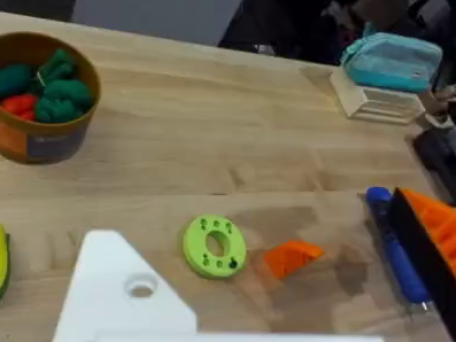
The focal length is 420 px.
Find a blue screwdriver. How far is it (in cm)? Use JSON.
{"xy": [408, 290], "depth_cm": 66.1}
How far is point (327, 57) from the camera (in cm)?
228.3
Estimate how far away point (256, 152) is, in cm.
70.9
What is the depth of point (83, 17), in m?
1.56
